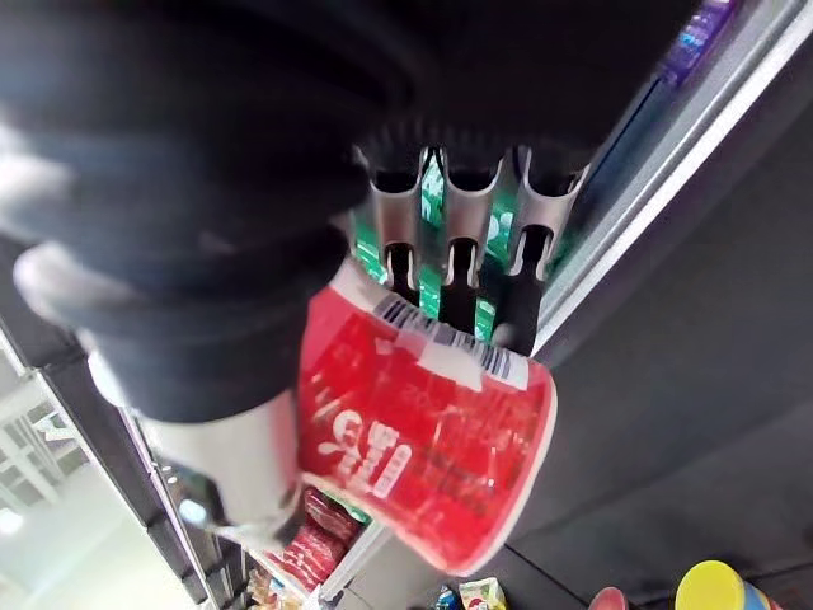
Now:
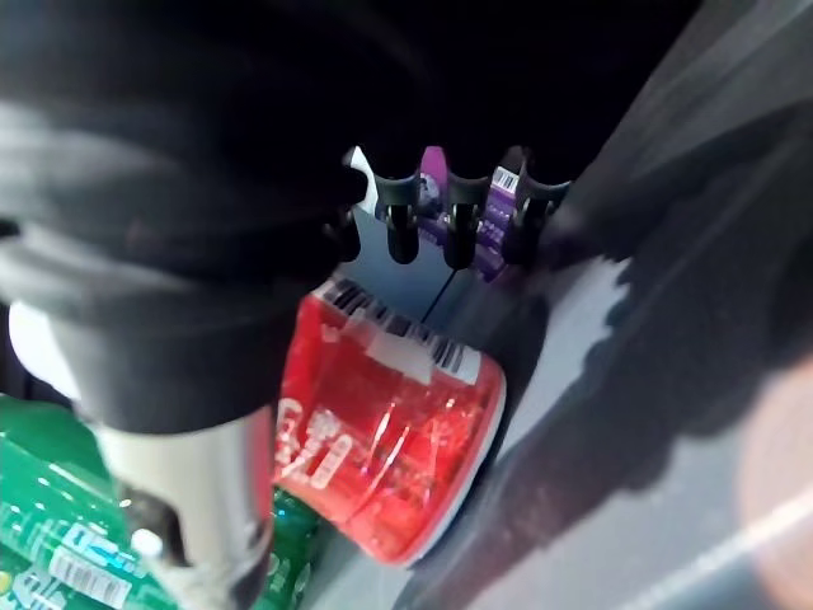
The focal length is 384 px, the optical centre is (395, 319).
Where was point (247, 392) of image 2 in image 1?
on the gripper
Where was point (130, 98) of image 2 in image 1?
on the gripper
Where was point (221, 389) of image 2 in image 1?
on the gripper
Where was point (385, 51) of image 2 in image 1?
on the gripper
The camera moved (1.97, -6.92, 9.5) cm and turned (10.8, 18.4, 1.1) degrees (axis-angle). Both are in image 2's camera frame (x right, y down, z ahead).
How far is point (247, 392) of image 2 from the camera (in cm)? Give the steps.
Match in image 1: it moves with the camera, so can't triangulate
Estimated depth ~ 6.5 cm
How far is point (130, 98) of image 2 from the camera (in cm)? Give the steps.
Match in image 1: it moves with the camera, so can't triangulate
Estimated depth ~ 3.8 cm
